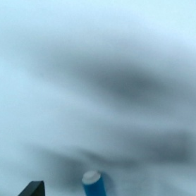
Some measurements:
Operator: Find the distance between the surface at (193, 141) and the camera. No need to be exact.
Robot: 21cm, roughly.
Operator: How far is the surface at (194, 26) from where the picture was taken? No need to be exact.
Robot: 20cm or so.
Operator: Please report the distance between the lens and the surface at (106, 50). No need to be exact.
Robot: The surface at (106, 50) sits about 21cm away.
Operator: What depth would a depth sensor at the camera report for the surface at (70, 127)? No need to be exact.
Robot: The depth is 23cm.
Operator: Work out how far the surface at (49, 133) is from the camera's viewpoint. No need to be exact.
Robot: About 23cm.
